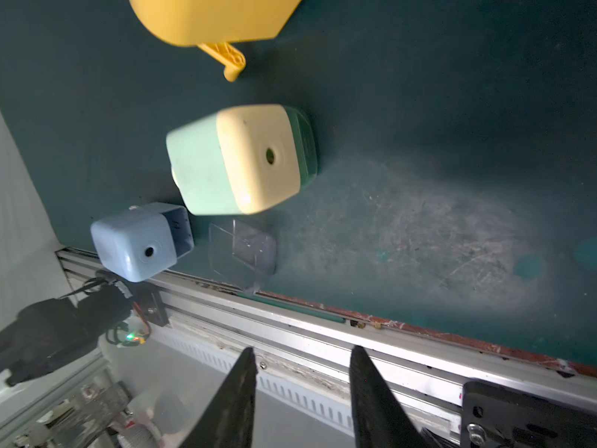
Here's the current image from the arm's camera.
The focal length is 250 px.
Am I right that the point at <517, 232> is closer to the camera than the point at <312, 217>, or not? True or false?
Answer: True
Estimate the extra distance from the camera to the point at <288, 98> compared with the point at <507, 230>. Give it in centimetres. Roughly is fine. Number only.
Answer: 4
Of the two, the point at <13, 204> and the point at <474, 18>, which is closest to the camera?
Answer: point at <474, 18>
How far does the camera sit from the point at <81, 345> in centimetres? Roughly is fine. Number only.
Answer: 36
